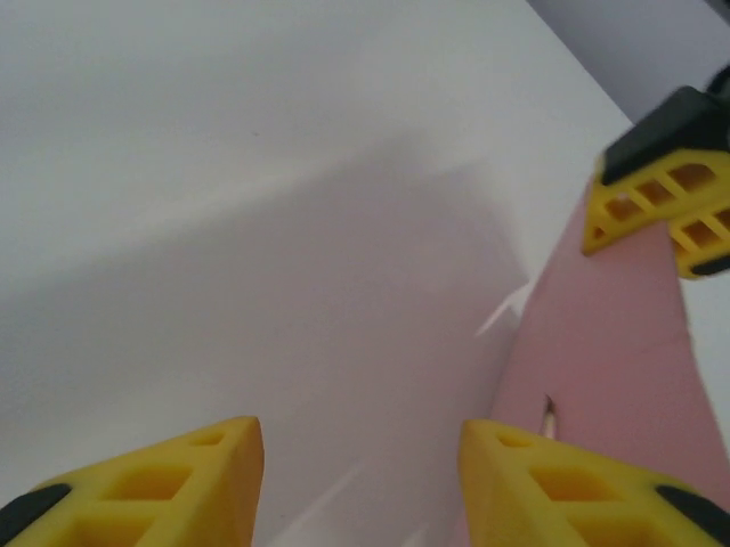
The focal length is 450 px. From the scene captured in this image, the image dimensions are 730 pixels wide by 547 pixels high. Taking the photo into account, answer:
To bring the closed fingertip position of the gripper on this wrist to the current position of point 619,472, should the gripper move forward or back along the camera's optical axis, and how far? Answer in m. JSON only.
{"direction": "back", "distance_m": 0.025}

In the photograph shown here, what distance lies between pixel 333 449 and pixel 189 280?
4.79 inches

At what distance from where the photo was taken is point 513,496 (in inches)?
2.54

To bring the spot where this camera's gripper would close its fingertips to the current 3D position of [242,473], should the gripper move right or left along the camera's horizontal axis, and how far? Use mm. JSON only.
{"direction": "left", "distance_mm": 23}

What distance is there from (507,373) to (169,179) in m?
0.253

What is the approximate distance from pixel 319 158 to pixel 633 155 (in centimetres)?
22.1

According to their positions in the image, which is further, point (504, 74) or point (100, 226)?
point (504, 74)

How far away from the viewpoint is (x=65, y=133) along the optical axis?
256 millimetres

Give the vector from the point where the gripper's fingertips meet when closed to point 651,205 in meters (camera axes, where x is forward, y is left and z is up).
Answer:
(0.073, -0.107, 0.060)

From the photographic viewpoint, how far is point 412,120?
410 millimetres

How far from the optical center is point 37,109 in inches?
10.03

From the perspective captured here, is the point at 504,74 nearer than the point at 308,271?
No

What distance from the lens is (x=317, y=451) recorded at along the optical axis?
0.774ft

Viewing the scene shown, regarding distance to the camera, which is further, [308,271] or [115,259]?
[308,271]

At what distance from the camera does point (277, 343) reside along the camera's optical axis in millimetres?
254

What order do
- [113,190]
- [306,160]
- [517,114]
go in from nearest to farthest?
1. [113,190]
2. [306,160]
3. [517,114]

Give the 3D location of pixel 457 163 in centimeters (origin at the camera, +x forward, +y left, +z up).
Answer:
(40.9, -8.9, 10.1)

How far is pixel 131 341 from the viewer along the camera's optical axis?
0.221 m

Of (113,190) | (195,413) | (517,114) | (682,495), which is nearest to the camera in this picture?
(682,495)

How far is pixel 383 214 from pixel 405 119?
12.0 centimetres

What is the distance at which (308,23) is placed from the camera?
0.409m

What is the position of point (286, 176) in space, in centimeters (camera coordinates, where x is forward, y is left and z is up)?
(31.5, 5.2, 6.9)

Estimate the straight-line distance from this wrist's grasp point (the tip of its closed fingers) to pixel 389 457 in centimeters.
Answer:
17.4

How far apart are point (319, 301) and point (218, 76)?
0.188m

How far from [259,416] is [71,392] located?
87 mm

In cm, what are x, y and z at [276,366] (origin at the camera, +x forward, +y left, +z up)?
(24.8, 4.7, -5.1)

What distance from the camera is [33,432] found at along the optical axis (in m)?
0.188
